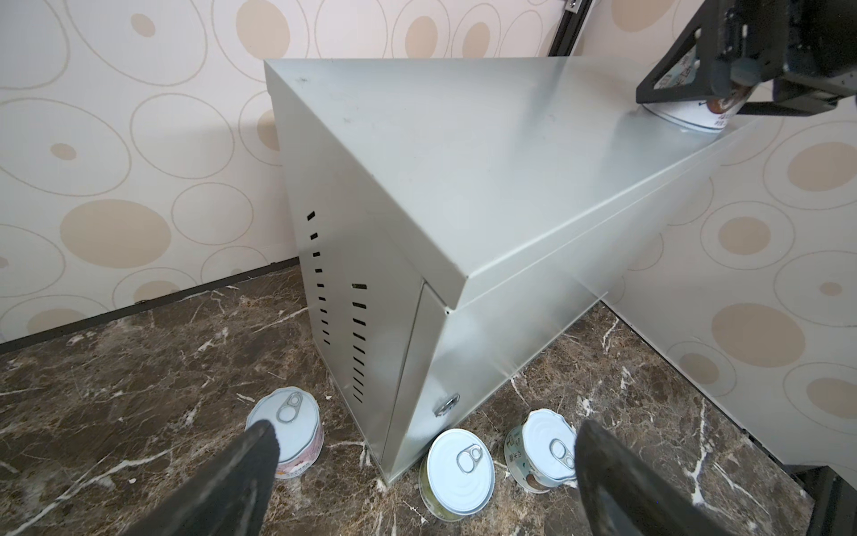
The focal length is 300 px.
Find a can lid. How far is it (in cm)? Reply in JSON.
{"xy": [459, 466], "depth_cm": 32.6}
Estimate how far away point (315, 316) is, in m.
0.37
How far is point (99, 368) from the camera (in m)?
0.38
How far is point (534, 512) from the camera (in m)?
0.36
